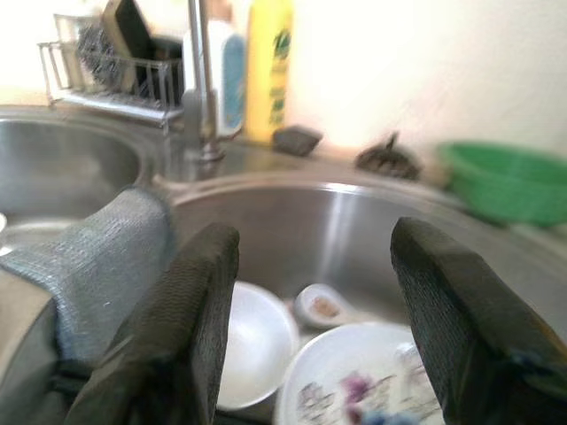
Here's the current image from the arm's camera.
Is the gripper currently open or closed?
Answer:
It is open.
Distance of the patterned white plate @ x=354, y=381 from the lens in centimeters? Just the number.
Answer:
34.1
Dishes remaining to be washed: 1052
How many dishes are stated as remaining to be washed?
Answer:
There are 1052 dishes remaining to be washed.
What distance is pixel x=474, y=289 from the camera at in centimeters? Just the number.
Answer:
6.3
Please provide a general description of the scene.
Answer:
The photograph shows a stainless steel double sink with white dishes, including one with a floral pattern, in the nearer basin. A grey cloth hangs over the divider, and a wire rack, bottles and a green container stand around the rim. Two dark gripper fingers extend into the view from the bottom.
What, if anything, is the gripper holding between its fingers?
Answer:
Nothing.
